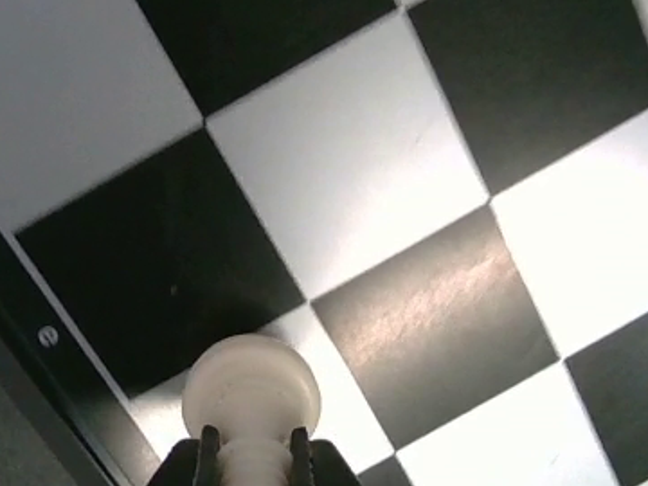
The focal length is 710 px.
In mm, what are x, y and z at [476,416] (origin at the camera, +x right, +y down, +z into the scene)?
(25, 29, 120)

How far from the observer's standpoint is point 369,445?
0.12 m

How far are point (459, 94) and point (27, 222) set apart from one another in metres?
0.06

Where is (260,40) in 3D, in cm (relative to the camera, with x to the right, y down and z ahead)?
(-0.9, -2.8, 9.5)

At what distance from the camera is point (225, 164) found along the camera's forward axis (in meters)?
0.10

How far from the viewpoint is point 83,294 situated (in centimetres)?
10.0

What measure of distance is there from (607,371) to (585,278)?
18 millimetres

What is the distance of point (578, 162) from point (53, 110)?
77 millimetres

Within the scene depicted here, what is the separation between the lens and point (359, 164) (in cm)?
10.3

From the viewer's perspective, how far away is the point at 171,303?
0.10m

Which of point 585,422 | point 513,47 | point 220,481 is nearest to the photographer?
point 220,481

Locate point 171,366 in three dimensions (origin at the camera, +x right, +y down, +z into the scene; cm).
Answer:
(-2.3, 1.9, 10.6)

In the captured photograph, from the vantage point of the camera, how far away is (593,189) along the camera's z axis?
0.369 ft

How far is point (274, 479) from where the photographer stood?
0.08 meters

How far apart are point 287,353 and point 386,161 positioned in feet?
0.10

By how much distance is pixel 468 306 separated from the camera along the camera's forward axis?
0.11 m

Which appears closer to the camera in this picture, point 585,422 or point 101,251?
point 101,251

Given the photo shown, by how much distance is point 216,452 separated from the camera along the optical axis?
87 mm

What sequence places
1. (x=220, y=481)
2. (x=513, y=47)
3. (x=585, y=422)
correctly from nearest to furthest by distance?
(x=220, y=481), (x=513, y=47), (x=585, y=422)

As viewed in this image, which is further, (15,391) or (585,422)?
(585,422)

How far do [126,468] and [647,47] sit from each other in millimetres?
102

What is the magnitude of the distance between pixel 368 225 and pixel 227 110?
0.03 meters

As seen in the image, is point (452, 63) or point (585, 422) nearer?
point (452, 63)
